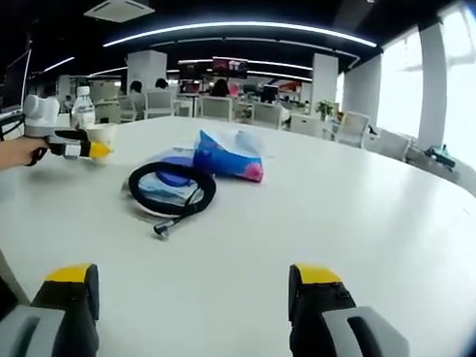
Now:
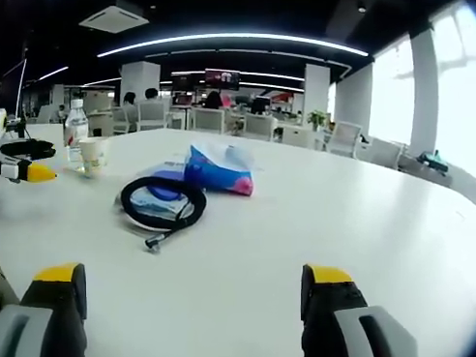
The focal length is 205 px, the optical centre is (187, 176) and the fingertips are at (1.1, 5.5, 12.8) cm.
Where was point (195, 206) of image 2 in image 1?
[205, 192]
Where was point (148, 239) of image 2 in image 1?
[156, 225]
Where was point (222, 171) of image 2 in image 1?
[231, 157]
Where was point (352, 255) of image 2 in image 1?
[359, 246]
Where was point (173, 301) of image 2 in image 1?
[182, 290]
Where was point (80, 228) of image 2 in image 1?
[87, 215]
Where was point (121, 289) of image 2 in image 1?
[129, 278]
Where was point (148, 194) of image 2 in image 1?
[156, 180]
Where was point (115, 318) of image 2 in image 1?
[123, 308]
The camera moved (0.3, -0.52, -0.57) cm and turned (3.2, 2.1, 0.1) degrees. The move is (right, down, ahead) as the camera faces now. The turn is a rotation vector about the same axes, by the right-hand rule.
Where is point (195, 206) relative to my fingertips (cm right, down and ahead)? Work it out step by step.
Same point in image 1: (205, 192)
Lens distortion: small
Corrected for the turn = (205, 192) rotated by (-3.2, -2.1, -0.1) degrees = (198, 204)
Parallax in x = 198 - 195 = 3 px, too small to triangulate
Depth: about 31.5 cm
Right of the camera = (x - centre x) * depth / focal length = (195 - 187) * 31.5 / 205 = 1.2 cm
Down from the camera = (y - centre y) * depth / focal length = (206 - 176) * 31.5 / 205 = 4.6 cm
Offset = (right, down, depth) - fingertips = (1.2, 4.6, 31.5) - (1.1, 5.5, 12.8) = (0.1, -0.9, 18.7) cm
Would closing now pinch that exact spot? no
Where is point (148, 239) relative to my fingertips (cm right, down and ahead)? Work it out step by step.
Same point in image 1: (156, 225)
Lens distortion: small
Corrected for the turn = (156, 225) rotated by (-3.2, -2.1, -0.1) degrees = (148, 238)
Parallax in y = 238 - 239 = -1 px, too small to triangulate
Depth: about 23.3 cm
Right of the camera: about -4.6 cm
Down from the camera: about 7.5 cm
Offset = (right, down, depth) - fingertips = (-4.6, 7.5, 23.3) - (1.1, 5.5, 12.8) = (-5.7, 2.0, 10.5) cm
Would closing now pinch that exact spot? no
